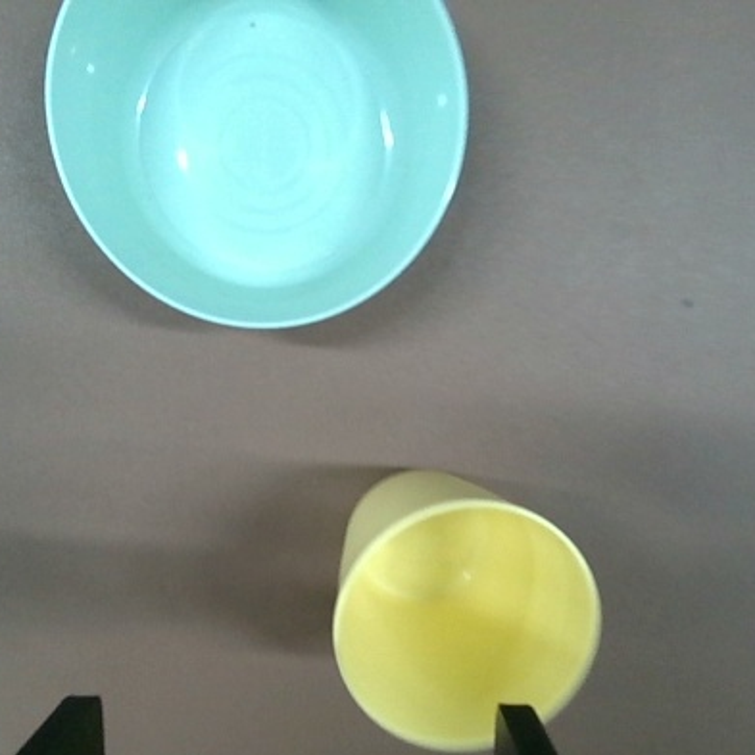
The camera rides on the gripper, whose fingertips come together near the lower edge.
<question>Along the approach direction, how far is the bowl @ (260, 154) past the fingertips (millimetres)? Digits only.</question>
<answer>104</answer>
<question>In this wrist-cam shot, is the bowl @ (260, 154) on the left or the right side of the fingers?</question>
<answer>left</answer>
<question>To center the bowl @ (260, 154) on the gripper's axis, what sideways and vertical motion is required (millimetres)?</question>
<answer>left: 19, then up: 161</answer>
